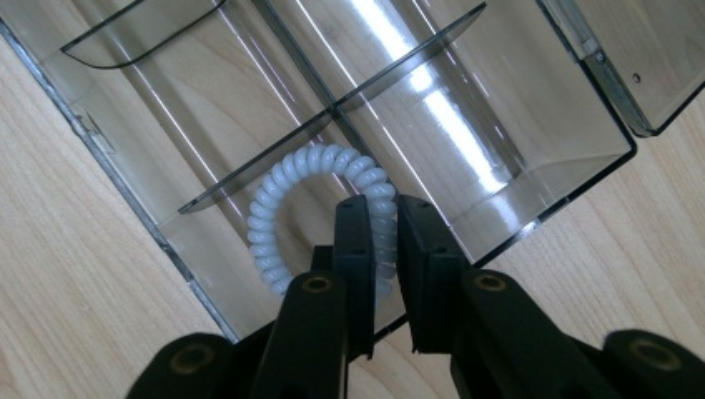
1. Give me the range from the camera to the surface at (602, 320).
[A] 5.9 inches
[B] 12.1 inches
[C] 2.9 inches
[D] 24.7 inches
[A]
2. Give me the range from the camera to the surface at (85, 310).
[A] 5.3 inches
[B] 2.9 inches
[A]
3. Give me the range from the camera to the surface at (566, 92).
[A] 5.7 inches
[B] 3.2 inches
[A]
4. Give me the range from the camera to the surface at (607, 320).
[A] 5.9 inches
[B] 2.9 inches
[A]
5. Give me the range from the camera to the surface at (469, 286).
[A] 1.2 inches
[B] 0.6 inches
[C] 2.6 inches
[C]
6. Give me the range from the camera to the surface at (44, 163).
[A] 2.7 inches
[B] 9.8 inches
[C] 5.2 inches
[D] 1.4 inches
[C]
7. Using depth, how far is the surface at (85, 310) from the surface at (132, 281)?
0.8 inches
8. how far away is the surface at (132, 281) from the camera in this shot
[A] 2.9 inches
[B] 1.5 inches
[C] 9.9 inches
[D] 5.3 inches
[D]
